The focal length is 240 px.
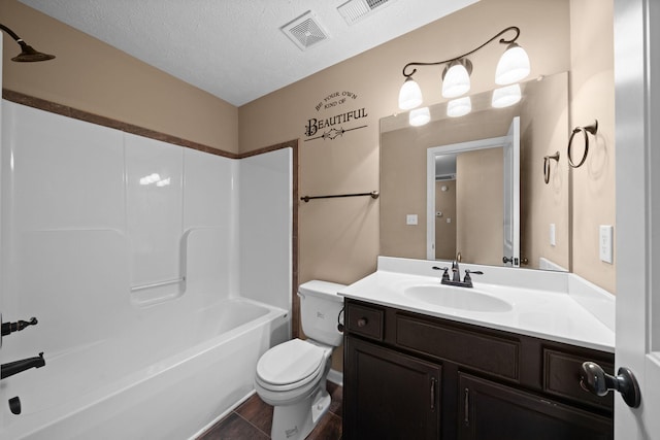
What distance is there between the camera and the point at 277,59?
1818mm

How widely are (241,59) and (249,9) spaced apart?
46 centimetres

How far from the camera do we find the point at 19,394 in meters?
1.26

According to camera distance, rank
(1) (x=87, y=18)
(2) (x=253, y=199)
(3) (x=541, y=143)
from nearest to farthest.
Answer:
(3) (x=541, y=143), (1) (x=87, y=18), (2) (x=253, y=199)

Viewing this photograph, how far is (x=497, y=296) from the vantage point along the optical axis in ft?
3.71

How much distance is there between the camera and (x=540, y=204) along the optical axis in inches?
48.2

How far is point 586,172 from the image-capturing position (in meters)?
0.99

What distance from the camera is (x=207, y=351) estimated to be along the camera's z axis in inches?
56.9

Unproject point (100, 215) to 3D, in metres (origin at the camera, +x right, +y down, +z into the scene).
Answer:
(-1.56, -0.03, 1.64)

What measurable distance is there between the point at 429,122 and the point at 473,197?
53cm

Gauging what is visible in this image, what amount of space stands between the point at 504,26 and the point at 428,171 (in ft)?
2.70

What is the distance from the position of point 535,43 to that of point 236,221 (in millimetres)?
2539

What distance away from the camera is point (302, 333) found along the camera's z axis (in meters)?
2.06

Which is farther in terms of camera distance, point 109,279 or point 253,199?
point 253,199

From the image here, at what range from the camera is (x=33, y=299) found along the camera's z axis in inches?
54.9

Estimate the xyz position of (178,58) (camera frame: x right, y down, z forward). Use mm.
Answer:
(-1134, -1215, 1809)

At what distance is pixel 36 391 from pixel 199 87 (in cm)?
236

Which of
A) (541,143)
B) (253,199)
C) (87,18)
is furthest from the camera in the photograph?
(253,199)

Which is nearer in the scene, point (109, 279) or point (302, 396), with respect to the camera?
point (302, 396)

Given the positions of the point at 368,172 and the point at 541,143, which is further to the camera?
the point at 368,172

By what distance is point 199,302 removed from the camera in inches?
85.4

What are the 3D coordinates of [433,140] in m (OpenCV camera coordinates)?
(0.64, -0.49, 1.50)

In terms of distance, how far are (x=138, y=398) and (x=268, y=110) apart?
2.23 metres
